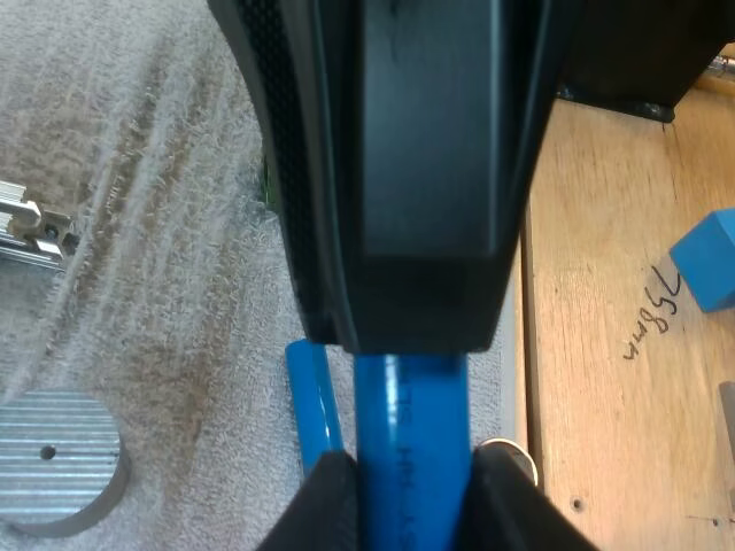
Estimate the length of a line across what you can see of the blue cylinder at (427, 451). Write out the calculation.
True size ≈ 1.5 cm
Opposite edges: (358, 454), (469, 450)
Size in pixels = √((469 - 358)² + (454 - 450)²) = 111 px
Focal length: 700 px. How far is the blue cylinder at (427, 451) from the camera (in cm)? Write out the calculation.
Distance = focal length × true size / size in pixels = 700 × 1.5 / 111 = 9.5 cm
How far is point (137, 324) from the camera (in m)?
0.308
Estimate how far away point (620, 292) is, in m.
0.378
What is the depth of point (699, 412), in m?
0.352
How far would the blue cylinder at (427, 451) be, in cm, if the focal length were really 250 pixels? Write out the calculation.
Distance = focal length × true size / size in pixels = 250 × 1.5 / 111 = 3.4 cm
